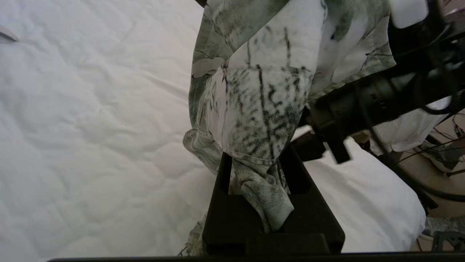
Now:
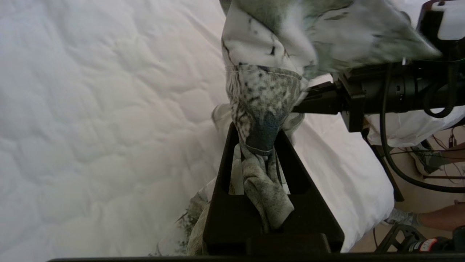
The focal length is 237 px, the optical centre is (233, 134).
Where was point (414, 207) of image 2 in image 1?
[453, 210]
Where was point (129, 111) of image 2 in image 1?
[98, 184]
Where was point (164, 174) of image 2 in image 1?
[147, 244]
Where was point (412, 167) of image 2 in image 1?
[430, 167]
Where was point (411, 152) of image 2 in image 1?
[422, 152]
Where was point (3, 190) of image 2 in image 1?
out of view
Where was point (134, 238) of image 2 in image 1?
out of view
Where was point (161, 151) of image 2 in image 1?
[141, 218]
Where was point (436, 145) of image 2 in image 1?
[445, 139]
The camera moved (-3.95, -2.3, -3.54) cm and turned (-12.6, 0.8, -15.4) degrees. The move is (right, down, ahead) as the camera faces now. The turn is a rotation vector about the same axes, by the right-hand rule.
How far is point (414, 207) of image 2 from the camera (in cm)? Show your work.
In image 1: (453, 210)
Lens distortion: small
With the camera's turn undone = (453, 210) rotated by (12.6, -0.8, 15.4) degrees = (413, 206)
Shift in x = 413 − 414 = -1 px, too small to triangulate
Estimated depth ≈ 174.1 cm
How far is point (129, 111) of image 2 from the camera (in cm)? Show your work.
In image 1: (98, 184)
Lens distortion: small
With the camera's turn undone = (98, 184) rotated by (12.6, -0.8, 15.4) degrees = (93, 94)
Shift in x = 93 − 129 = -36 px
Pixels from centre = 93 − 233 = -140 px
Depth = (focal length × move right − pixels from centre × move ahead) / shift = (237 × (-3.95) − (-140) × (-3.54)) / (-36) = (-936.15 − 495.6) / (-36) = -1431.75 / (-36) = 39.8 cm
